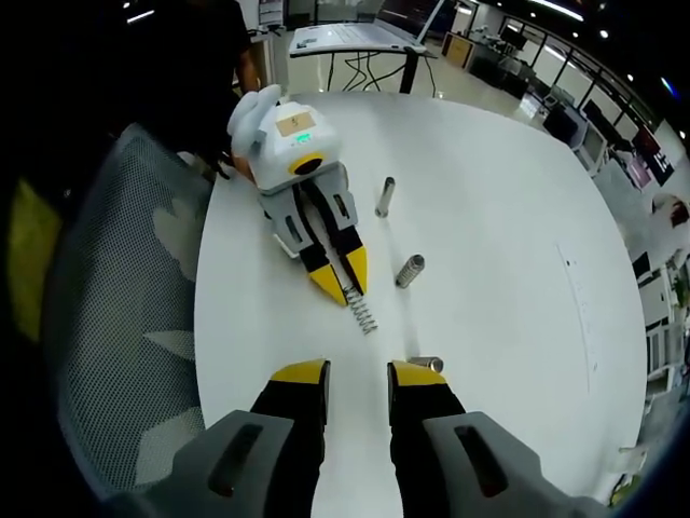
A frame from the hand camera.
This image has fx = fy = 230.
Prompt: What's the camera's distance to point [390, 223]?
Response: 27.6 cm

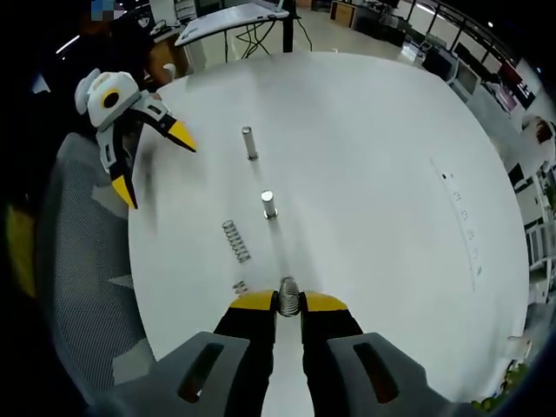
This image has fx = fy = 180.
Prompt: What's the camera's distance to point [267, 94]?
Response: 31.2 cm

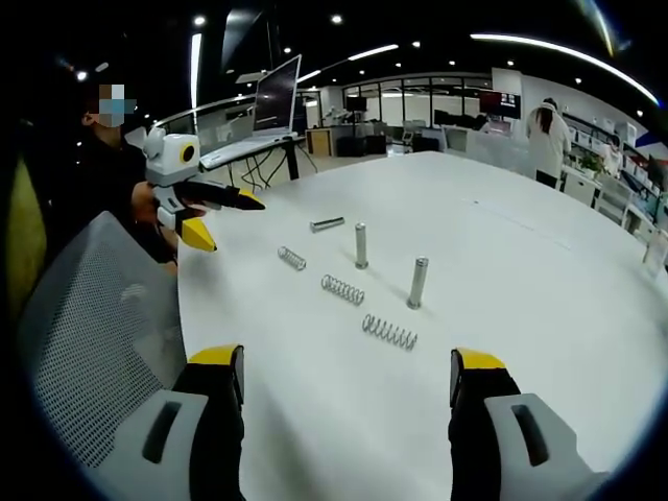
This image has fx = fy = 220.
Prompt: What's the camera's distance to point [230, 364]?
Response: 8.3 cm

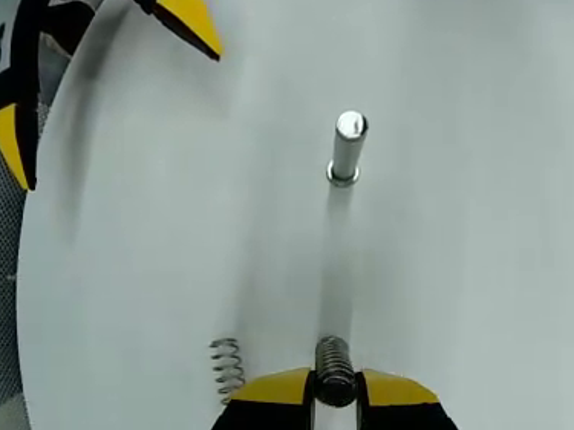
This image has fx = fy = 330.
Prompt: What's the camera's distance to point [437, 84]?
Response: 17.2 cm

